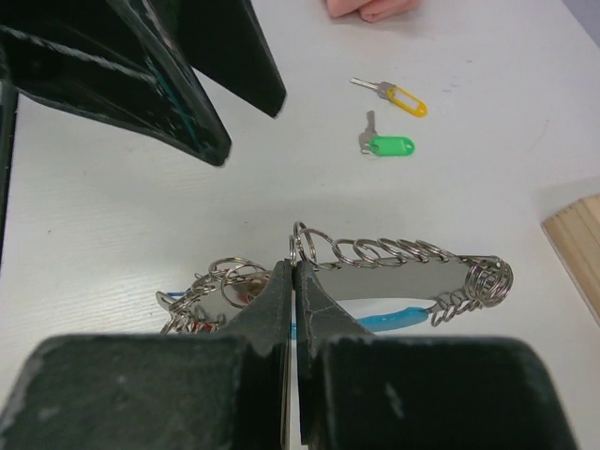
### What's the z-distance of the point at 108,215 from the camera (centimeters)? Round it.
30 cm from the camera.

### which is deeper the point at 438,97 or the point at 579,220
That would be the point at 438,97.

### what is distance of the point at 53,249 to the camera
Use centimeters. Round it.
Maybe 29 cm.

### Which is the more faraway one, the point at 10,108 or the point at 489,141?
Probably the point at 489,141.

